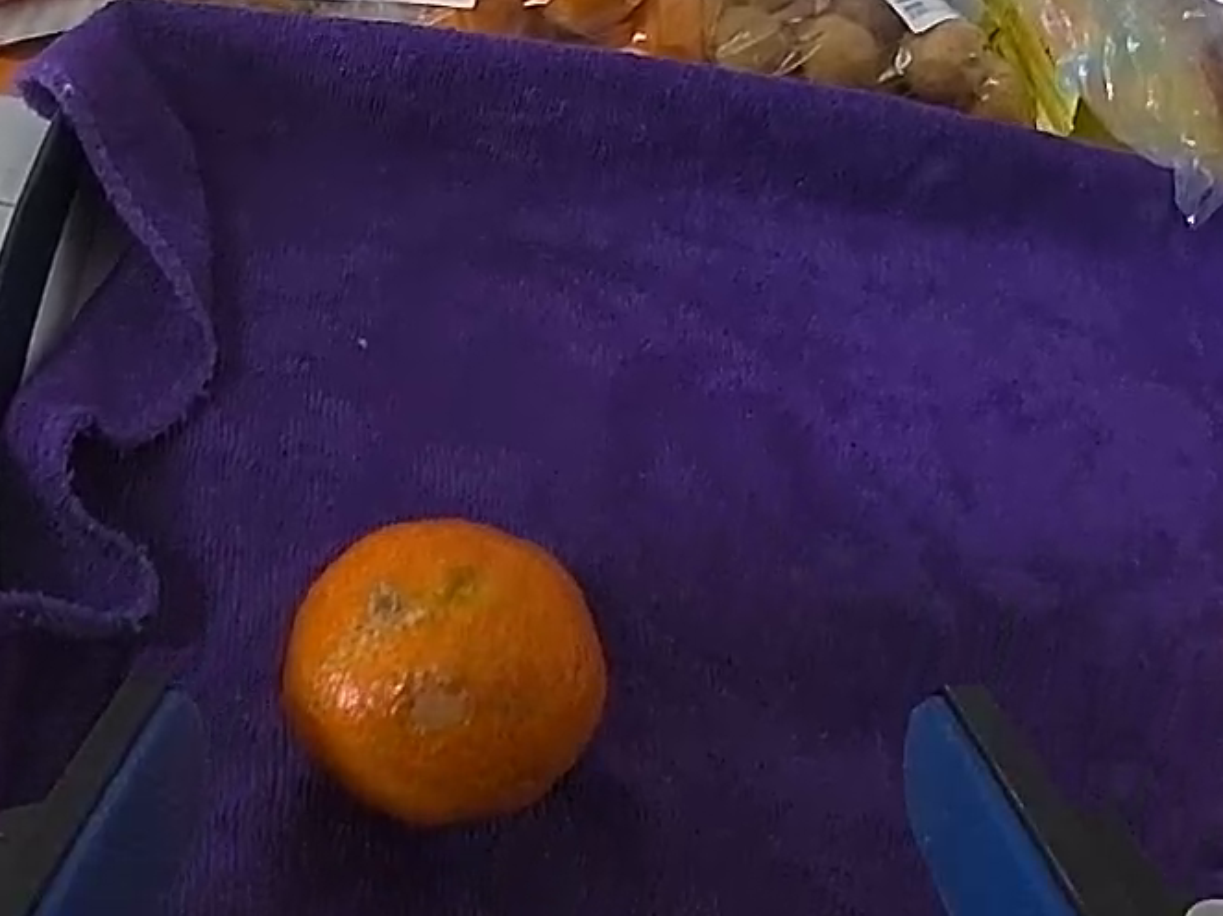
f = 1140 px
Would carrying the purple towel at pixel (867, 405) to the orange at pixel (446, 663) move it farther from the camera or closer to the camera?
closer
which way should the purple towel at pixel (867, 405) move sideways to be horizontally centered in the image? one word please.
left
Is the orange at pixel (446, 663) too wide for the fingers, given they open to 2 centimetres? Write 1 for yes and 0 for no.
1
Taking the orange at pixel (446, 663) as the reference point, is the purple towel at pixel (867, 405) to the right or to the left in the picture?
right
